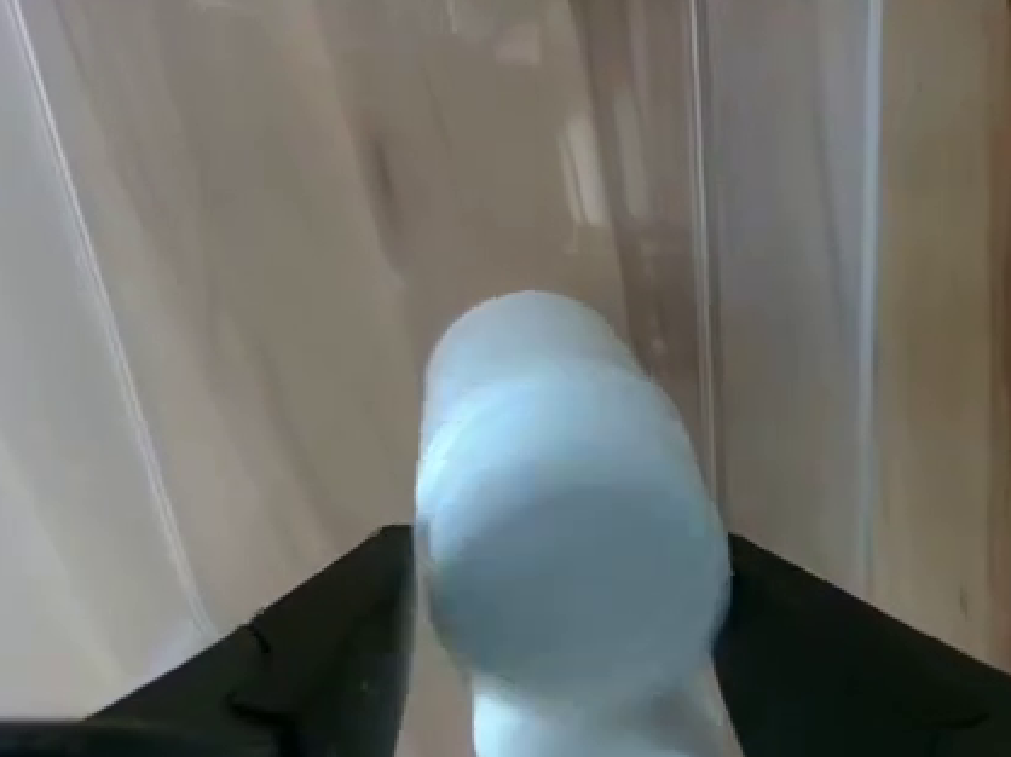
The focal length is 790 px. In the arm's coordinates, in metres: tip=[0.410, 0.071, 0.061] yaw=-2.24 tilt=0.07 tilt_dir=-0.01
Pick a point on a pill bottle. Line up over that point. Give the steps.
Pill bottle: pixel (567, 540)
Spot straight below the gripper: (573, 574)
Gap right in the picture ≈ -0.001 m
Gap up in the picture ≈ 0.013 m
Picture right, in the arm's axes = (cos(yaw), sin(yaw)) = (cos(-2.24), sin(-2.24)) = (-0.620, -0.784)
Picture up, in the arm's axes = (-sin(yaw), cos(yaw)) = (0.784, -0.620)
Move = gap right × picture right + gap up × picture up = -0.001 × (-0.620, -0.784) + 0.013 × (0.784, -0.620) = (0.011, -0.007) m
New position = tip + move = (0.410, 0.071) + (0.011, -0.007) = (0.421, 0.064) m
Length of the move = √(0.011² + (-0.007)²) = 0.013 m
Lined up already (within 0.02 m)? 0.013 < 0.02, so yes
